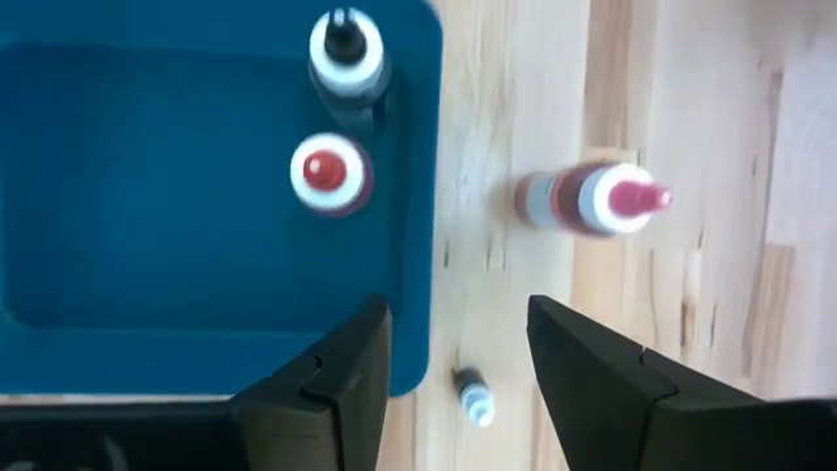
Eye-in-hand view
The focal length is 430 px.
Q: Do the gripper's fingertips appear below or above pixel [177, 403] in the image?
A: above
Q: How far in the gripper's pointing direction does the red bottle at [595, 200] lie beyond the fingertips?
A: 7.0 centimeters
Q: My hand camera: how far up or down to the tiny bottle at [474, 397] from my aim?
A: 11.3 centimeters down
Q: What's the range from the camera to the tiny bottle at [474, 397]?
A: 24.0 centimeters
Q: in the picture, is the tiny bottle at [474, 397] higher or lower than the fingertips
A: lower
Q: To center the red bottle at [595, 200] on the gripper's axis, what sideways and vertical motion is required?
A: 6.0 centimeters right / 1.0 centimeters up
